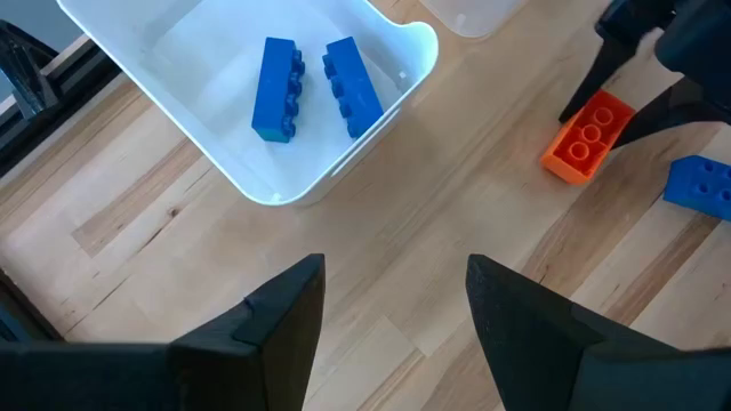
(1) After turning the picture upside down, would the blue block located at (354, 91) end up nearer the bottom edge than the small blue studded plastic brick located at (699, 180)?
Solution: yes
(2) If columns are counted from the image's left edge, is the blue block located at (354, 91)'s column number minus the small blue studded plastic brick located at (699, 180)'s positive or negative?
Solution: negative
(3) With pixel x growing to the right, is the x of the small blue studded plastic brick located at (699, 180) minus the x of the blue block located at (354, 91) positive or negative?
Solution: positive
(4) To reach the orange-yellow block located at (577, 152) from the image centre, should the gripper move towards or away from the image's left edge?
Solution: away from
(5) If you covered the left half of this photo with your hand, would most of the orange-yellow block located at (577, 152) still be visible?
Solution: yes
